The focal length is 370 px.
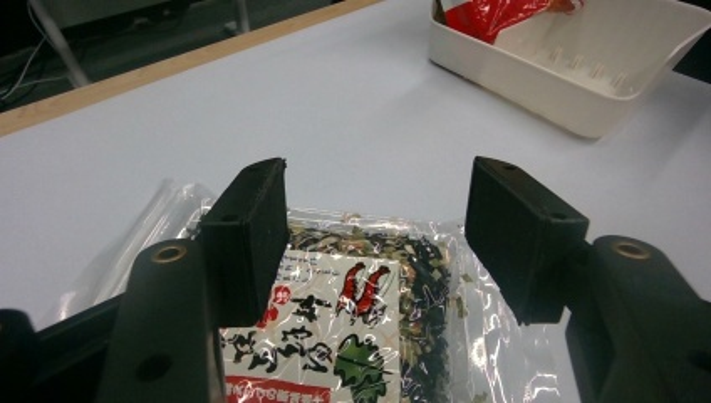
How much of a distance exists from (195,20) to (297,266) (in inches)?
85.61

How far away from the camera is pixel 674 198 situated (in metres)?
0.302

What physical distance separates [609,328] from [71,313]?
0.839 ft

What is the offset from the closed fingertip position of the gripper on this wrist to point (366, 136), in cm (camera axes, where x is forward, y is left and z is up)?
(23.0, -0.5, 5.6)

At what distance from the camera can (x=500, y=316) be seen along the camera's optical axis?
0.221 m

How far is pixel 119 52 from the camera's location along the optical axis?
169.8cm

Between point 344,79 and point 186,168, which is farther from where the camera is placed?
point 344,79

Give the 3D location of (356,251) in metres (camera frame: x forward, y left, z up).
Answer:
(0.240, 0.000, -0.032)

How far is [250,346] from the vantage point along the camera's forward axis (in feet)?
0.634

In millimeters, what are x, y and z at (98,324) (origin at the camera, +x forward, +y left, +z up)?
(68, 49, -23)

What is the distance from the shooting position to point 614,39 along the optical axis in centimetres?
39.2

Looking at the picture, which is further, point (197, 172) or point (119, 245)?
point (197, 172)

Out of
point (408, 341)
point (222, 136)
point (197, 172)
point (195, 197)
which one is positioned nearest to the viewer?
point (408, 341)

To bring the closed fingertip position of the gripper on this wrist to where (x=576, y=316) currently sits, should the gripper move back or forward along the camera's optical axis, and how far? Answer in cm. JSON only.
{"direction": "back", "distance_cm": 3.4}

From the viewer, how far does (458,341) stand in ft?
0.678

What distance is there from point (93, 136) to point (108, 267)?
0.158m

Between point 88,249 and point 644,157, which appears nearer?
point 88,249

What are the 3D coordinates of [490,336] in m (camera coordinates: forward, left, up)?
(0.213, -0.079, -0.079)

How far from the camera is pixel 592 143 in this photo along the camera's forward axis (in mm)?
348

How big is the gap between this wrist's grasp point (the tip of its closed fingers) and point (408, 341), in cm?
12.6

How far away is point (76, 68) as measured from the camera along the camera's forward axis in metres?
1.401

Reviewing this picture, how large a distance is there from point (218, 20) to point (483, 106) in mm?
2026

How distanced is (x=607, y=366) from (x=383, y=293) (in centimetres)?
16.2

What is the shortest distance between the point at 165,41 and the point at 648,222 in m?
2.078

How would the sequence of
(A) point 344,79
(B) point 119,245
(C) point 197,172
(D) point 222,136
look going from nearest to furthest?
1. (B) point 119,245
2. (C) point 197,172
3. (D) point 222,136
4. (A) point 344,79

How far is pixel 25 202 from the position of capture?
269 mm

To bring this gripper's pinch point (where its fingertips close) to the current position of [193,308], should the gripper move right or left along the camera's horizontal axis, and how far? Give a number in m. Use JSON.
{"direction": "left", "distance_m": 0.032}
